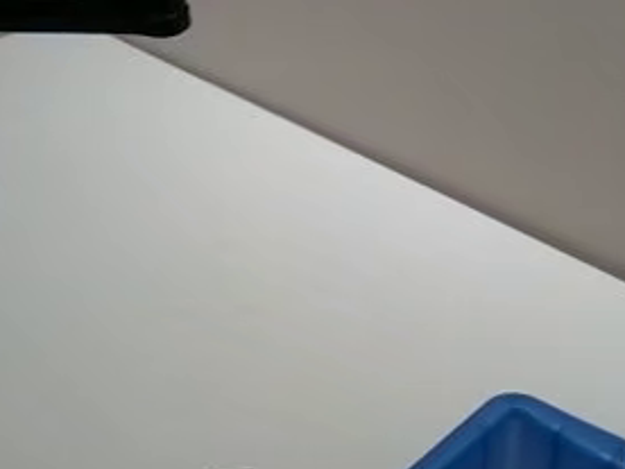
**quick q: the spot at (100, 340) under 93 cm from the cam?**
Yes.

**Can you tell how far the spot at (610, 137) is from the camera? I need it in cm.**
It's roughly 48.6 cm from the lens.

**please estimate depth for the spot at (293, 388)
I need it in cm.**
I'd say 45.9 cm.

